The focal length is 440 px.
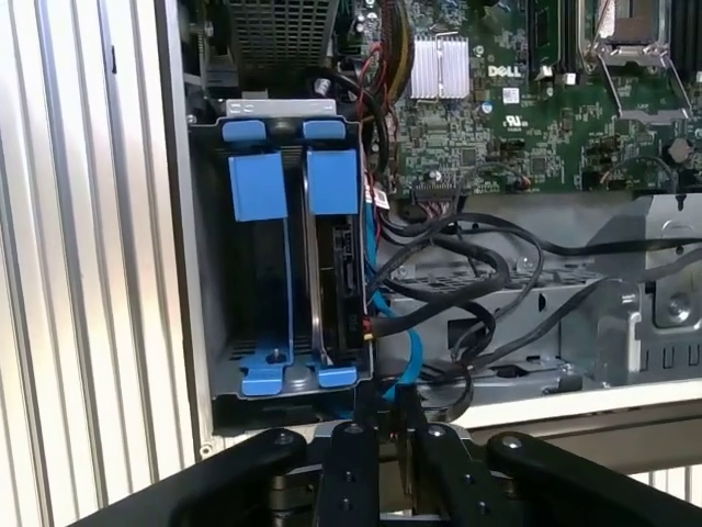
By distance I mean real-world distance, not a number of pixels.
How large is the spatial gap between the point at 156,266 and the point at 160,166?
7.3 centimetres

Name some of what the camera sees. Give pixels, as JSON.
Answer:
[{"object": "light blue cable", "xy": [415, 356]}]

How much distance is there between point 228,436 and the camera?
16.9cm

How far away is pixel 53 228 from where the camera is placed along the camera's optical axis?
0.992 feet

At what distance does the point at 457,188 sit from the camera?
32.0 cm

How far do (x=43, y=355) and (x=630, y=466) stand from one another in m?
0.367

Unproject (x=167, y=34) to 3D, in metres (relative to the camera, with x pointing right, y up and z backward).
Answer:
(-0.065, 0.084, -0.154)

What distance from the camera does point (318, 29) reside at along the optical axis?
0.223 metres

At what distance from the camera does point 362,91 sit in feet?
0.773

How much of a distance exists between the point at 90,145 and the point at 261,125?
0.664 feet

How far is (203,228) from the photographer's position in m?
0.183

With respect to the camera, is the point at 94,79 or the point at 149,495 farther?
the point at 94,79

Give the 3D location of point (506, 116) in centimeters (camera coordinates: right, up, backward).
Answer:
(11.9, 11.6, -32.9)

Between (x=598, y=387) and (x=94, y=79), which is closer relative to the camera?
(x=598, y=387)

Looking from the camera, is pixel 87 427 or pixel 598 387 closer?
pixel 598 387

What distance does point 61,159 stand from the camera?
300mm

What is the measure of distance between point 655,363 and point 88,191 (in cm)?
40.0

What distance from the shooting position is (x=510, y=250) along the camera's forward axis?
0.352 meters
